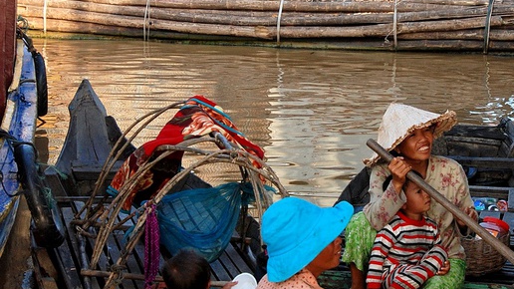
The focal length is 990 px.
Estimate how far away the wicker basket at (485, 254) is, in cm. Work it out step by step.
Opposite edges: (488, 218), (488, 274)
Real span ≈ 31.2 cm
Span in pixels = 274 − 218 = 56 px
Distance from the camera = focal length × real span / span in pixels = 990 × 31.2 / 56 = 551.6 cm
